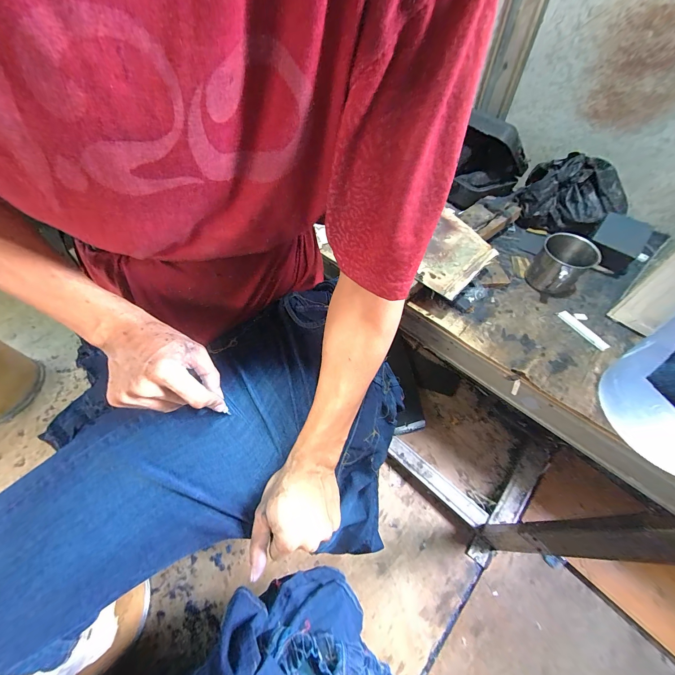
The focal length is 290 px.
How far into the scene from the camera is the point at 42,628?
0.855 ft

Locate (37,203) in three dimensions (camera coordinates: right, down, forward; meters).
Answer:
(-0.224, -0.100, 0.214)

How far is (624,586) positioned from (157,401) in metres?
1.447

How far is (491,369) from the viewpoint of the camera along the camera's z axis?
457 millimetres

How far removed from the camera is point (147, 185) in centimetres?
19.8

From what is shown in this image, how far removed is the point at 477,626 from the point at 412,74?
132.1 cm

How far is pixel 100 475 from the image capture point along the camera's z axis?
1.047 feet

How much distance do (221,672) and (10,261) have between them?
0.661 metres

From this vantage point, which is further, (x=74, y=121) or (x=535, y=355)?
(x=535, y=355)

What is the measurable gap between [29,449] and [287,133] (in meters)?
1.803

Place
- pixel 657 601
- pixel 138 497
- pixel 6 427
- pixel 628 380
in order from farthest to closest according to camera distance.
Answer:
1. pixel 6 427
2. pixel 657 601
3. pixel 628 380
4. pixel 138 497

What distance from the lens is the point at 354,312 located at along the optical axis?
0.982ft

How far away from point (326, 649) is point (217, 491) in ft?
1.565

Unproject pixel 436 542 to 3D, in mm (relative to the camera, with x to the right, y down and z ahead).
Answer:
(344, 712, 992)

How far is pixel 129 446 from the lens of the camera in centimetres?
33.4

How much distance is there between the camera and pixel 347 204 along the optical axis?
0.246 meters

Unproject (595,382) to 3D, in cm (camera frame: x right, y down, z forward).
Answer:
(37.1, 6.5, 41.1)

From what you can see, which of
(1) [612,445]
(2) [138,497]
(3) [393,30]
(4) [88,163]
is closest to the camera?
(3) [393,30]

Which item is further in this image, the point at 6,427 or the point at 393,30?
the point at 6,427

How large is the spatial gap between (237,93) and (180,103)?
34 mm

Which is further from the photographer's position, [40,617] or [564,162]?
[564,162]

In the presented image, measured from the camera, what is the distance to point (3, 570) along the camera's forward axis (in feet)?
0.913

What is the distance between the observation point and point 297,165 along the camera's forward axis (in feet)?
0.706
